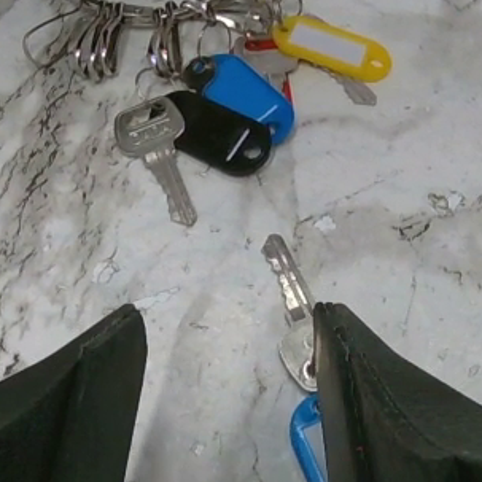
(1) To give the blue tag at (x=226, y=80) more sideways clearance from the yellow tag at (x=345, y=53), which way should the blue tag at (x=226, y=80) be slid in the image, right or left?
Solution: Left.
(2) Which edge should a side-to-side scan start from, right or left, if the blue tag at (x=226, y=80) is meant to come ahead of the yellow tag at (x=345, y=53)?
Solution: Left.
